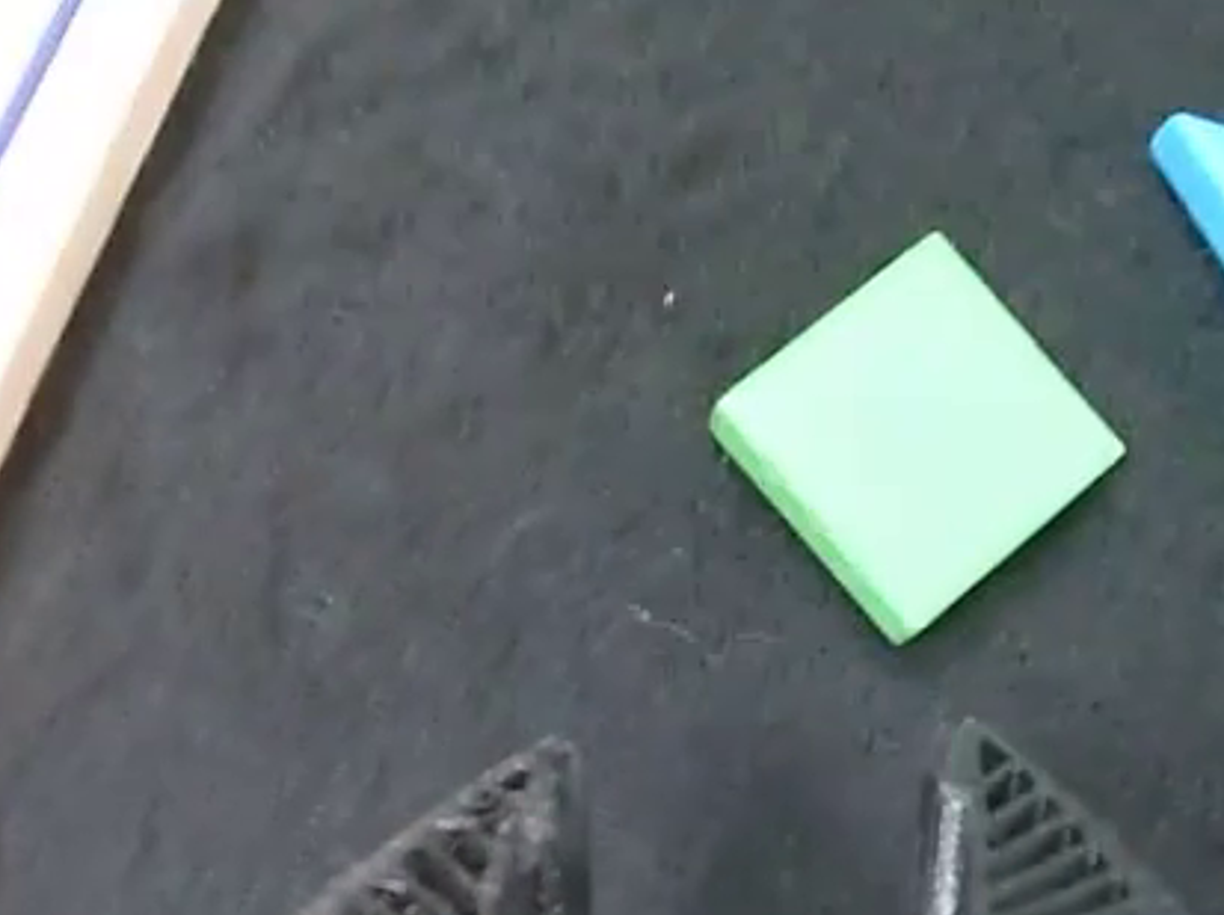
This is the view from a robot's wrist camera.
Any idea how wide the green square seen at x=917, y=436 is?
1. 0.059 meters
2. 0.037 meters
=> 2. 0.037 meters
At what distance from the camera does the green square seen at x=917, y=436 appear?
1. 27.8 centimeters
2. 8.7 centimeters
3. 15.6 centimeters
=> 3. 15.6 centimeters
